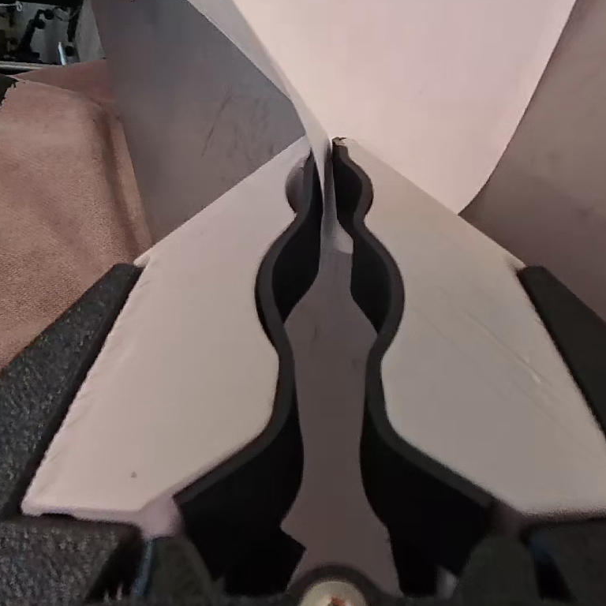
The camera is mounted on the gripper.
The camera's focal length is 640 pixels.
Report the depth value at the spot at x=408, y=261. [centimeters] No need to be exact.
~10 centimeters
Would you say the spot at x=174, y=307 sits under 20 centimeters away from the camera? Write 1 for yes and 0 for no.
1
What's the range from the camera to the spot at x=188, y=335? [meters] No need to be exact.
~0.09 meters
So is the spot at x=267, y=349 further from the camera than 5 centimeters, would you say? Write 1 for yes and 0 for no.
1
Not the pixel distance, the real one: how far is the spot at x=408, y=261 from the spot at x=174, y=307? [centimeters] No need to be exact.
~4 centimeters
